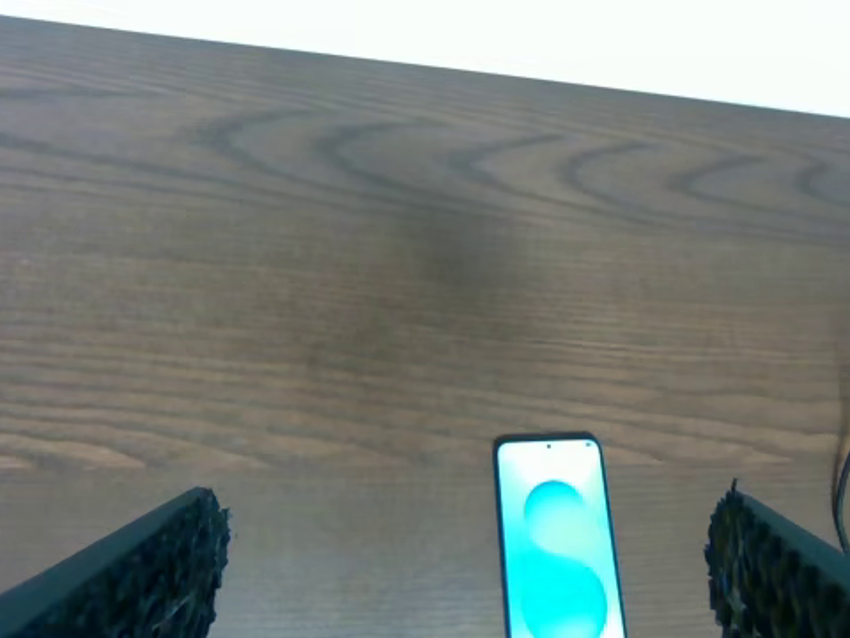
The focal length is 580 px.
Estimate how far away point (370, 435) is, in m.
0.39
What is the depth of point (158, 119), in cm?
44.9
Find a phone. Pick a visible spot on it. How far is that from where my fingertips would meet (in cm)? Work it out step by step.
Where the fingertips would meet: pixel (468, 523), depth ≈ 9.5 cm
Phone: pixel (553, 507), depth ≈ 38.1 cm
Forward = object depth - fingertip depth = 38.1 - 9.5 = 28.6 cm
Right of the fingertips ≈ 5.4 cm
Down from the fingertips ≈ 9.1 cm
Distance = √(forward² + right² + down²) = √(28.6² + 5.4² + 9.1²) = 30.5 cm
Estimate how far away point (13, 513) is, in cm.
32.9
